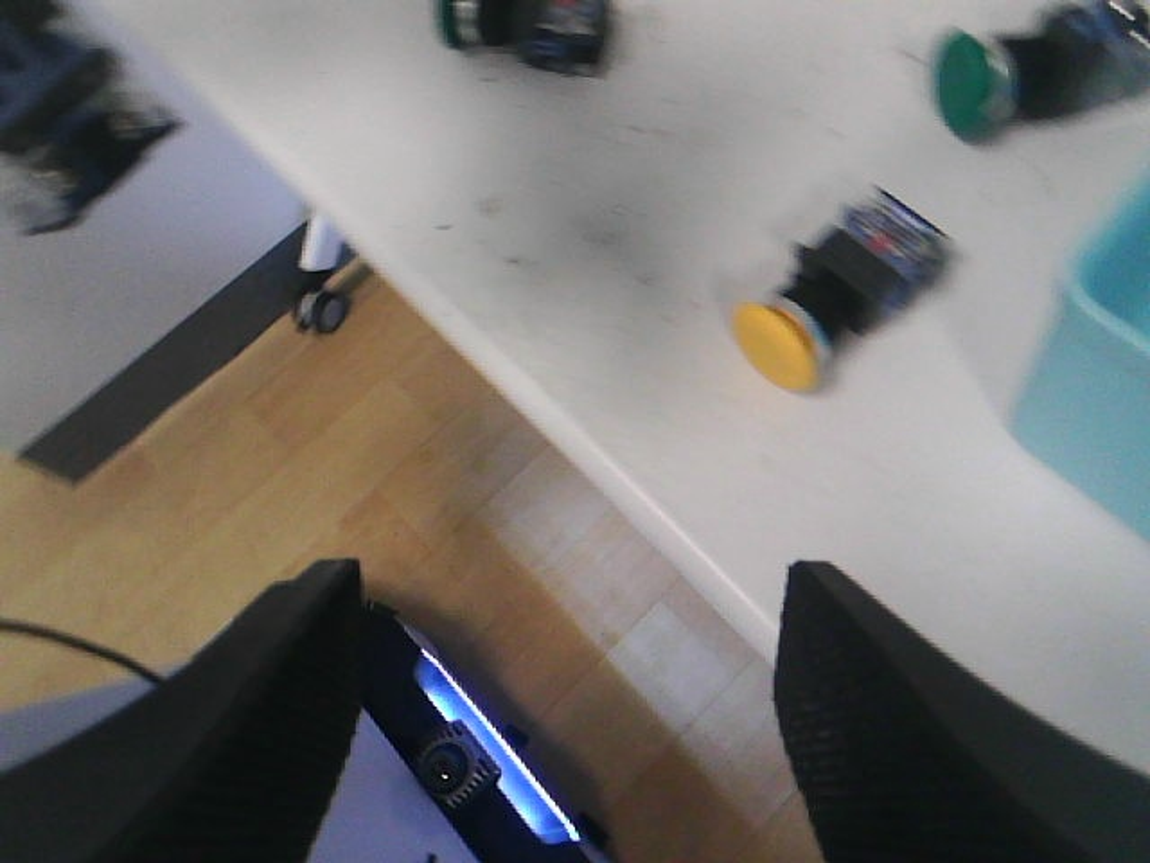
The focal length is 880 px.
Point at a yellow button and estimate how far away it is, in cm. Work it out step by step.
Location: (780, 349)
Endpoints: (738, 306), (817, 385)
Size in the image = √((817 − 738)² + (385 − 306)²) = 112 px
Actual size ≈ 4.1 cm
Distance = focal length × actual size ÷ size in the image = 880 × 4.1 ÷ 112 = 32.2 cm
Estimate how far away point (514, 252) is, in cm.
38.8
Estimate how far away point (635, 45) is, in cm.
42.2
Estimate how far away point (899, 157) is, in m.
0.378
